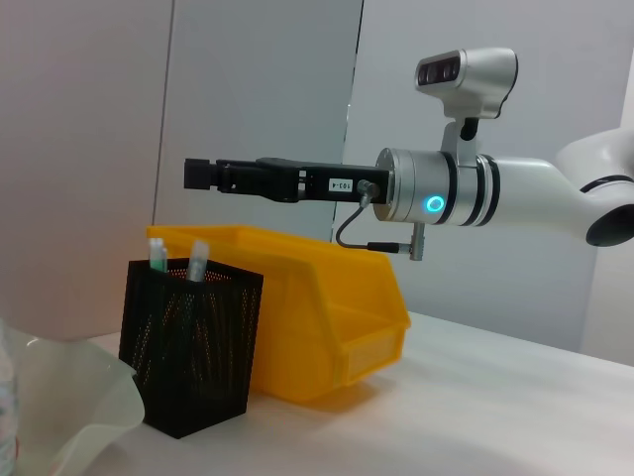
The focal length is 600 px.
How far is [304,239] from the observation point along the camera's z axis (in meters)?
0.624

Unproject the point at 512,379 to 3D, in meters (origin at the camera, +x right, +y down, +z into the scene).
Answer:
(0.216, 0.147, 0.647)

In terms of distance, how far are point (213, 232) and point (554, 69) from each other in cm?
58.5

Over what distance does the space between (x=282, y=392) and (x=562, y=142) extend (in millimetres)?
625

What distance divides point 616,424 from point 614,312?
420 mm

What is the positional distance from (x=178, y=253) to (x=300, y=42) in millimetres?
420

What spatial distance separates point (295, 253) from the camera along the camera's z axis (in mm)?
625

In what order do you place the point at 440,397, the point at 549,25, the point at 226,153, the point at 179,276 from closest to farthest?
the point at 179,276 < the point at 440,397 < the point at 226,153 < the point at 549,25

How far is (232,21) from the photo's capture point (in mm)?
706

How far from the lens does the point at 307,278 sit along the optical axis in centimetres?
46.9

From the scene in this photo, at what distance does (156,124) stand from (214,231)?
12.7 centimetres

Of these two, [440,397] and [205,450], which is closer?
[205,450]

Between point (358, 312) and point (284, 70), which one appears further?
point (284, 70)

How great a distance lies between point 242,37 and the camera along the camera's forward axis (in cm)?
72.7

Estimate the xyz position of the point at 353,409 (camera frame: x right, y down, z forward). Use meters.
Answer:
(0.036, 0.142, 0.509)

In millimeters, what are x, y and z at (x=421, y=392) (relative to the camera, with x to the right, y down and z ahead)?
(105, 142, 570)

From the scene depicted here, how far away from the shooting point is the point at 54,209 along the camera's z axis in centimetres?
54.6

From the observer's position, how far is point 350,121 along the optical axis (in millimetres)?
983

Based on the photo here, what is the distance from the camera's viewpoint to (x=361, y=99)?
97.6 cm

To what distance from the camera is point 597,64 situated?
2.893 ft

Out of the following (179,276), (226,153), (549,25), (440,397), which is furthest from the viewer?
(549,25)

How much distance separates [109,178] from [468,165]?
348mm

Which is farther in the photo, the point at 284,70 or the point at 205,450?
the point at 284,70
